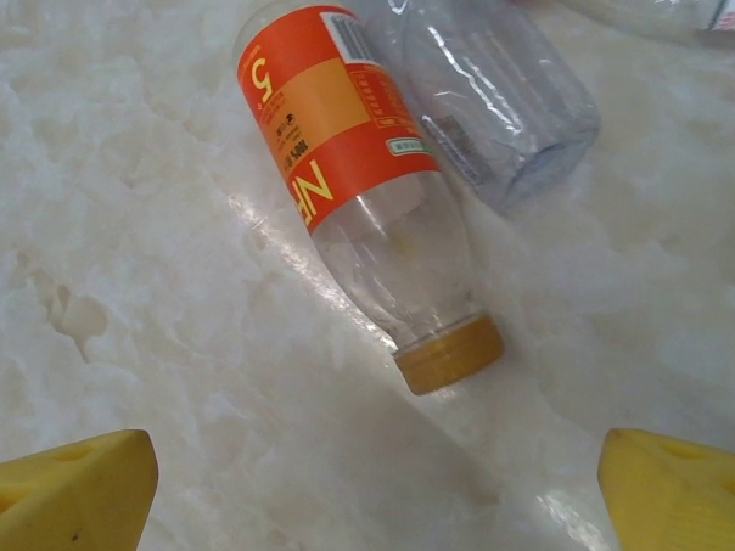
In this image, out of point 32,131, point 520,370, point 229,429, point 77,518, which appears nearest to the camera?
point 77,518

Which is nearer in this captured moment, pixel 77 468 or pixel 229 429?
pixel 77 468

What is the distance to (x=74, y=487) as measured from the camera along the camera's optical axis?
0.071 metres

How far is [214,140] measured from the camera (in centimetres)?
25.2

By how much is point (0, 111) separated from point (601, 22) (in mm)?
338

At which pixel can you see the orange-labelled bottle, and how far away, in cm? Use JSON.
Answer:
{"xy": [351, 184], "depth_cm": 16.7}

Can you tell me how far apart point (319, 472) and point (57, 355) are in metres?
0.154

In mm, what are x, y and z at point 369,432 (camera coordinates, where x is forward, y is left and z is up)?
(209, -1, -69)

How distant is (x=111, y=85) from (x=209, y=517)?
9.40 inches

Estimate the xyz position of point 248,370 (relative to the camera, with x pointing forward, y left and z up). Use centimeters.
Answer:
(22.7, 5.6, -4.5)

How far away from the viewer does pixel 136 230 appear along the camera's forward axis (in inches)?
9.99

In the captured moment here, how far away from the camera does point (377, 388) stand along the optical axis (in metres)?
0.212

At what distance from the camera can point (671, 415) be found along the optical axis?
18.4 centimetres

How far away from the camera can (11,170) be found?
28.1 cm

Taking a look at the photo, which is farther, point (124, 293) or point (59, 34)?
point (59, 34)

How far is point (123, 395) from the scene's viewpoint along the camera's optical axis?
0.786ft

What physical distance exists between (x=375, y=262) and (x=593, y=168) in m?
0.107

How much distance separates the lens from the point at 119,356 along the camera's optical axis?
0.800 feet

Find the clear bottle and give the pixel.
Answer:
(472, 86)
